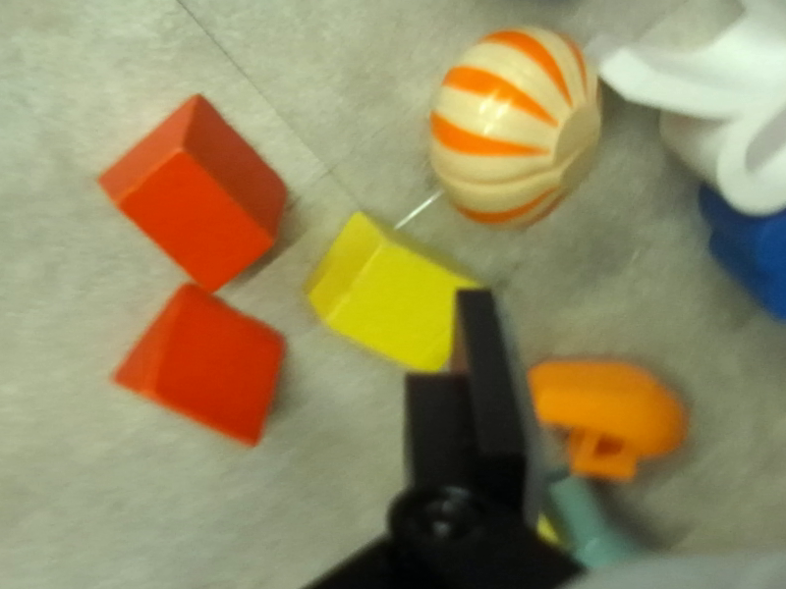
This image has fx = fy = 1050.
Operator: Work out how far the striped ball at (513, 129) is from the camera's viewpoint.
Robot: Looking through the camera, the striped ball at (513, 129) is about 27.5 cm away.
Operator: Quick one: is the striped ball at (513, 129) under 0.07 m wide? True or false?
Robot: true
